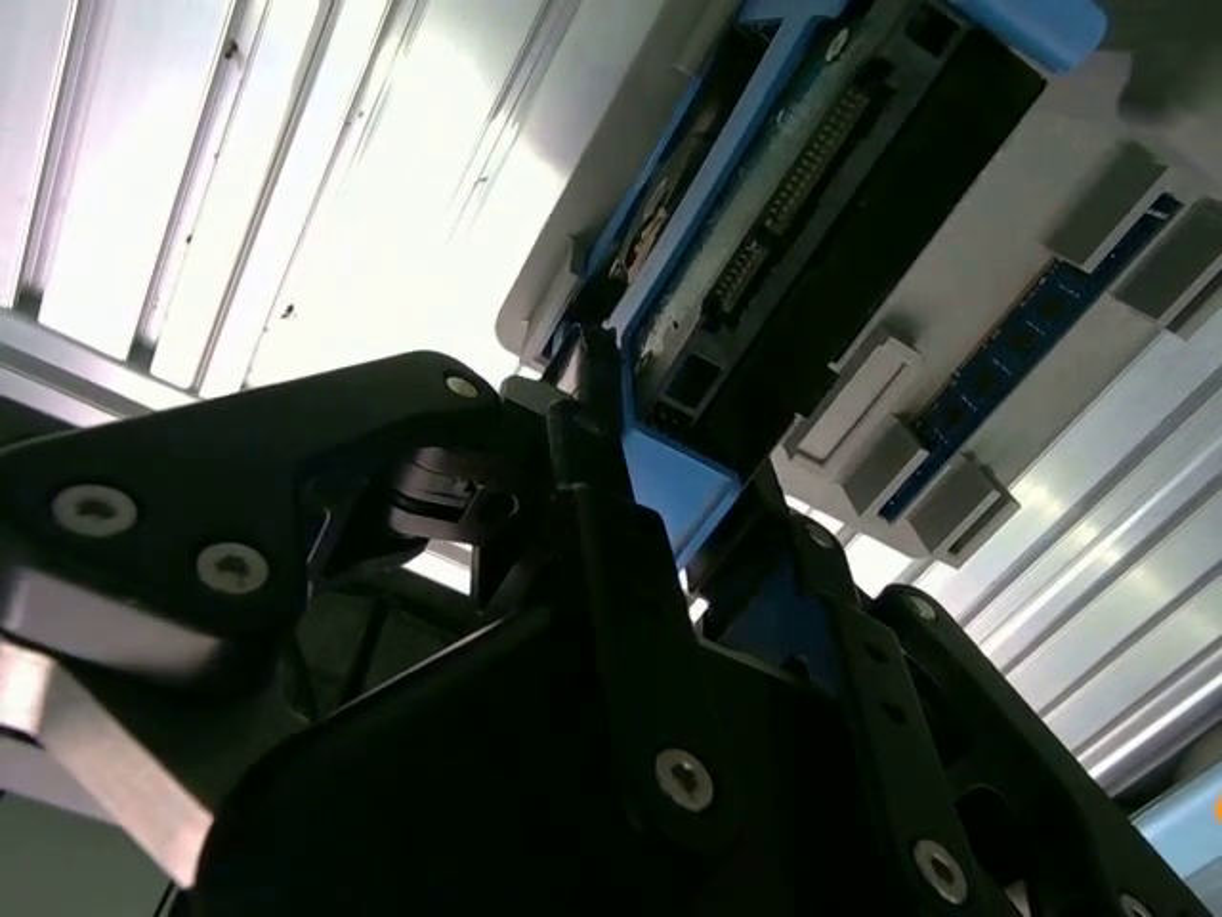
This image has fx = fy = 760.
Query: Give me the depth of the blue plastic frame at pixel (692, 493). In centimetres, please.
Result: Roughly 12.2cm.
